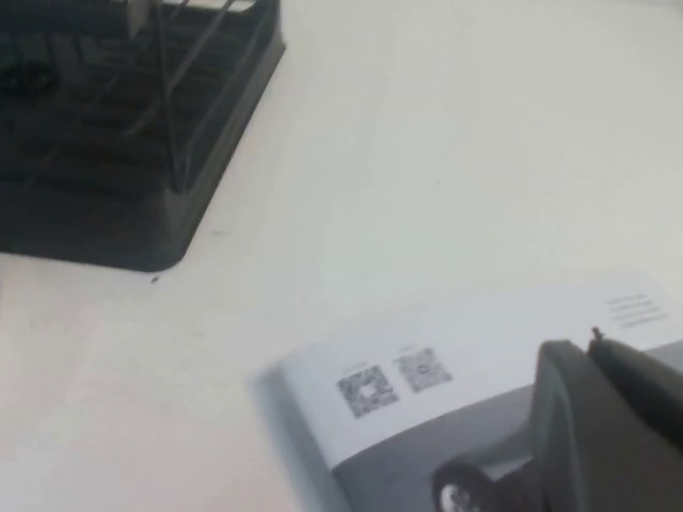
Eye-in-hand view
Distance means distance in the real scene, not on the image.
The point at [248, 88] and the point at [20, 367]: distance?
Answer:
0.246 m.
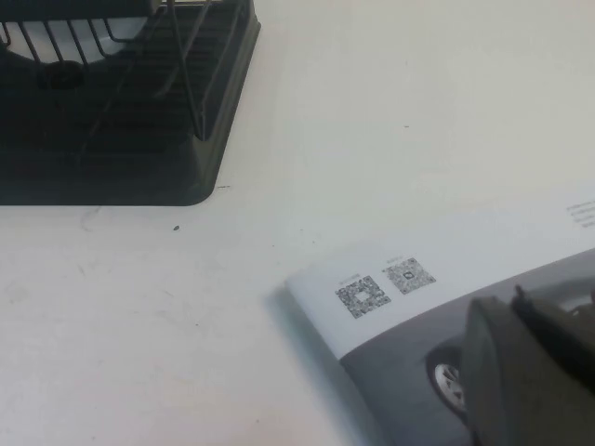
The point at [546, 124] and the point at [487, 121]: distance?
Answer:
0.040 m.
